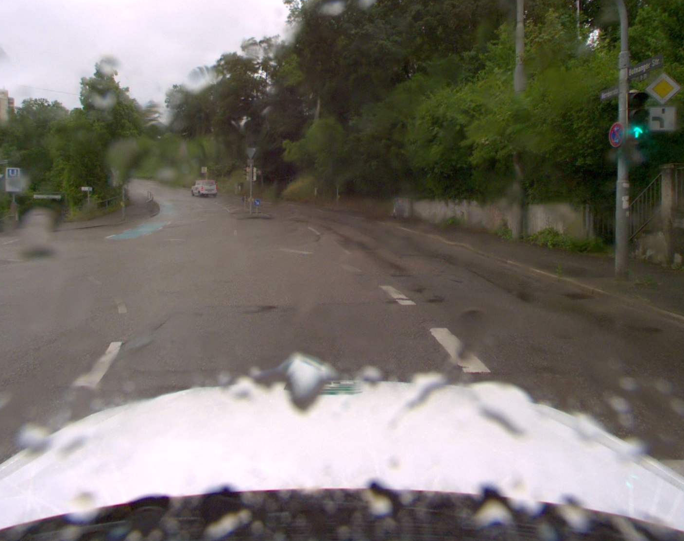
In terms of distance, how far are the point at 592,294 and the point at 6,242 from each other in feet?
69.9

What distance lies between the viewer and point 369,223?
2370 centimetres

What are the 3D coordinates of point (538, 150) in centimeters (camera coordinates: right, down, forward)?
(534, -328, 1289)

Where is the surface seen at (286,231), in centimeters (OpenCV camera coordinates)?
(-242, -170, 1985)

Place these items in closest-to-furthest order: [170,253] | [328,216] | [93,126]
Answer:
1. [170,253]
2. [328,216]
3. [93,126]

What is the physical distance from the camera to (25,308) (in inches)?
277

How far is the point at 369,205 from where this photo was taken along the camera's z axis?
110 ft

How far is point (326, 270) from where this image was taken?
10131mm

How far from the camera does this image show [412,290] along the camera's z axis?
26.9 ft

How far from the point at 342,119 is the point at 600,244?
2788 cm

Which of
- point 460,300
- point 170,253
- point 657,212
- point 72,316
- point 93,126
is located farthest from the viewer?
point 93,126

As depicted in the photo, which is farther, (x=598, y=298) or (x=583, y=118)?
(x=583, y=118)

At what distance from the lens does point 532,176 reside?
14711 mm

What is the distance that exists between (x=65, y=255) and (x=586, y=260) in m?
13.9

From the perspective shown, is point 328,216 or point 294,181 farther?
point 294,181

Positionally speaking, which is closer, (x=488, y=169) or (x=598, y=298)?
(x=598, y=298)

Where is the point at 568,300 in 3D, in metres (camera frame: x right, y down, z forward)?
(3.46, 0.40, 7.64)

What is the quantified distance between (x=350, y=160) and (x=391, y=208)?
6.72 metres

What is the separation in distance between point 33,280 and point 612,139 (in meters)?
11.6

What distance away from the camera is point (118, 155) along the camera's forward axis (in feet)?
117

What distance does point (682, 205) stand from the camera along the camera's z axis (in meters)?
9.61

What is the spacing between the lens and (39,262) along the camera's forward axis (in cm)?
1246

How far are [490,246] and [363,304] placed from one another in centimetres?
772
